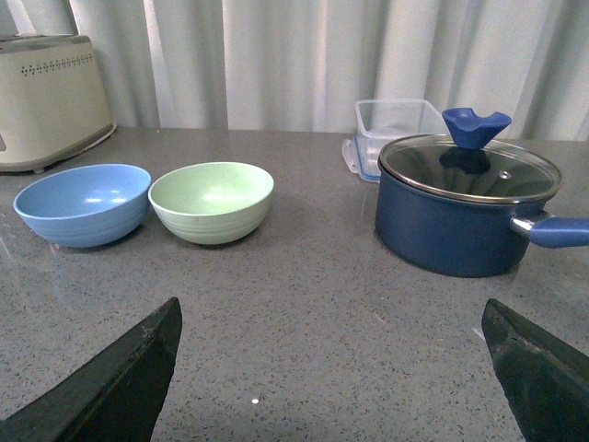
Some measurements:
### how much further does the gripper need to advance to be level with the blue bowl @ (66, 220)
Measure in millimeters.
221

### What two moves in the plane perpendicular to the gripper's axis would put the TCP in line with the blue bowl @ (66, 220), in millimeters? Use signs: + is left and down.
[223, 97]

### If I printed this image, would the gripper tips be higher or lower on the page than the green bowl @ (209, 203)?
lower

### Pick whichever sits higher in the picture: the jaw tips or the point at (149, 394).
the jaw tips

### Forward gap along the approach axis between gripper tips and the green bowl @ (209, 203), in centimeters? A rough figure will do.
33

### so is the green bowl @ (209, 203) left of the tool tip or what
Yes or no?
yes

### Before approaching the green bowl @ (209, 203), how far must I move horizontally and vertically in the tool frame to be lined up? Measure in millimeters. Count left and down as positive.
[115, 134]

